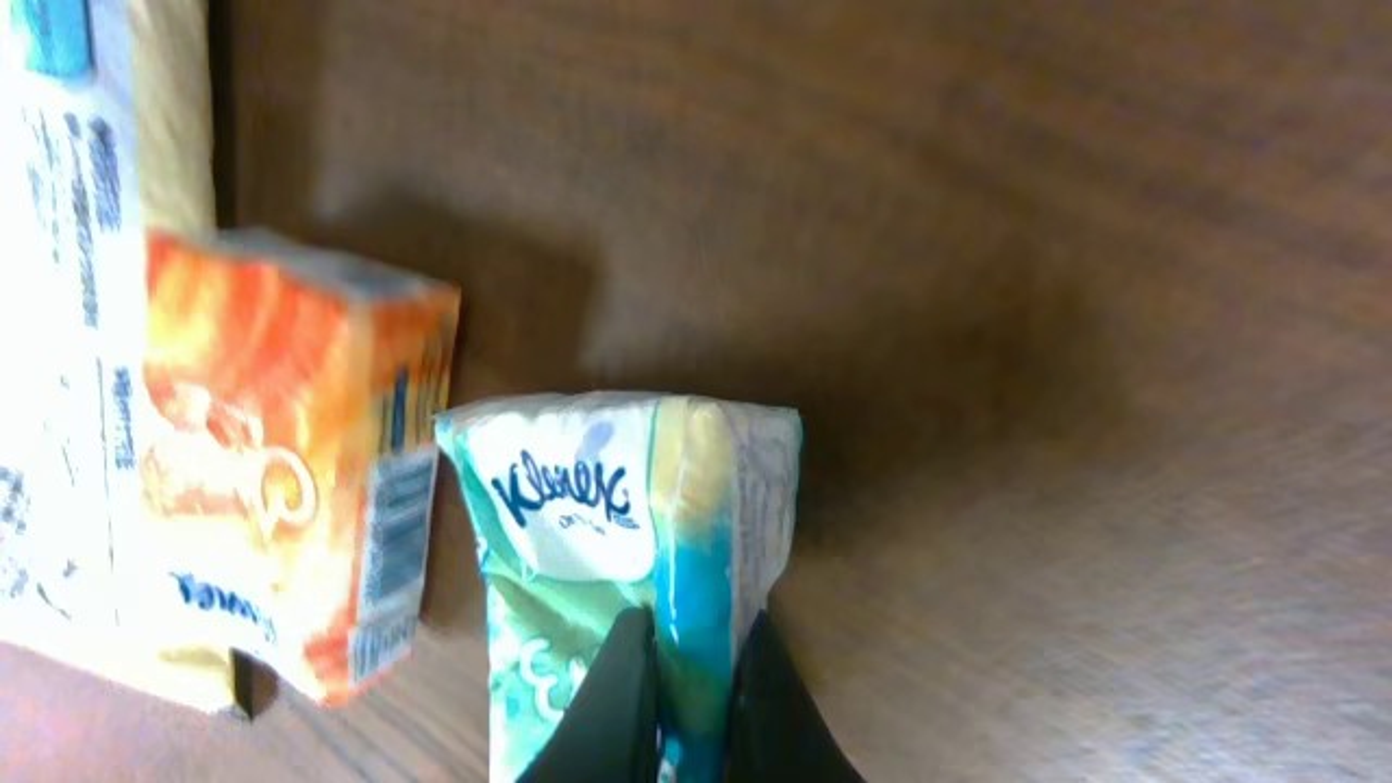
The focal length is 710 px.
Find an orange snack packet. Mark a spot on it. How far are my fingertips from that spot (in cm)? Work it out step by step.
Where the fingertips would meet: pixel (688, 648), depth ~ 9.5 cm
Orange snack packet: pixel (292, 392), depth ~ 11.1 cm
Forward = object depth - fingertip depth = 11.1 - 9.5 = 1.6 cm
Right of the fingertips ~ -6.3 cm
Down from the fingertips ~ -3.4 cm
Total distance = sqrt(forward**2 + right**2 + down**2) = sqrt(1.6**2 + (-6.3)**2 + (-3.4)**2) = 7.3 cm
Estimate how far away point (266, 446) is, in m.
0.114
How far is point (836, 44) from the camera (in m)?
0.097
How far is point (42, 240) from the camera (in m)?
0.136
